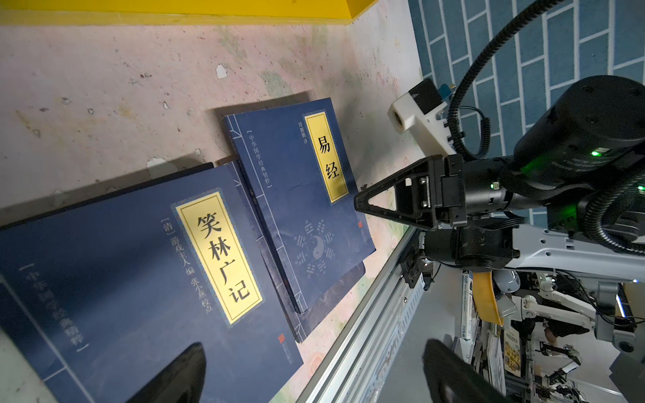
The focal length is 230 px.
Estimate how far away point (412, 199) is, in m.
0.22
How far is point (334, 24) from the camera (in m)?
0.31
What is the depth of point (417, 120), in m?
0.23
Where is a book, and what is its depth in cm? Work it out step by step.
Pixel: (287, 140)
Edges: (277, 108), (330, 287)
Size in the image = √((330 − 277)² + (287 − 108)²) = 187 px
True size ≈ 18.3 cm
Distance = focal length × true size / size in the image = 230 × 18.3 / 187 = 22.5 cm
